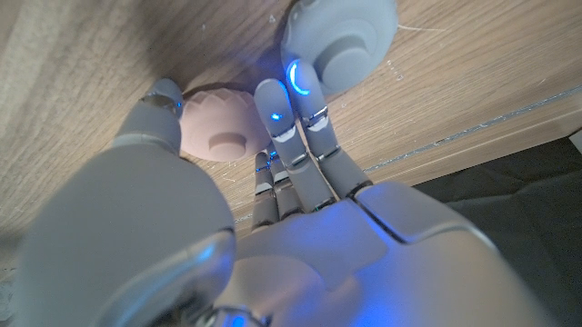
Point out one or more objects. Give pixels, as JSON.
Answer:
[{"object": "pinkish ring", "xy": [220, 124]}, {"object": "grey ring", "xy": [338, 41]}]

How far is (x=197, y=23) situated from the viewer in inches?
3.76

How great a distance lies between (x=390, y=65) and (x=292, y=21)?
0.284ft

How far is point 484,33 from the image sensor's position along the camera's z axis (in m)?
0.135

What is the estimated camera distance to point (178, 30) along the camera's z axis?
0.097 m

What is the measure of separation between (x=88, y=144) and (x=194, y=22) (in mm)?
129

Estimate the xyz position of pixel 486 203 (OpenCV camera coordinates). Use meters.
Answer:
(0.432, 0.071, 0.440)

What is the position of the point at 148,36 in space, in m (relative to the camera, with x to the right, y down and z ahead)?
(-0.066, -0.058, 0.097)

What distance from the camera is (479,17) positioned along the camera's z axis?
0.405 feet

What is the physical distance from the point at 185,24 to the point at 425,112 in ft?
0.727

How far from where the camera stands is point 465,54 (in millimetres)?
148

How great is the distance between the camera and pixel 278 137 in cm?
10.9

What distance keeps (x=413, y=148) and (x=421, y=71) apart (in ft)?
0.543

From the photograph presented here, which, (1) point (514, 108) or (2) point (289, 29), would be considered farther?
(1) point (514, 108)

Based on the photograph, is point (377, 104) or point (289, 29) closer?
point (289, 29)

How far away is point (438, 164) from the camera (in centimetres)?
39.1

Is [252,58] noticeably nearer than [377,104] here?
Yes

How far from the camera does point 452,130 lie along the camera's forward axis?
26.2cm
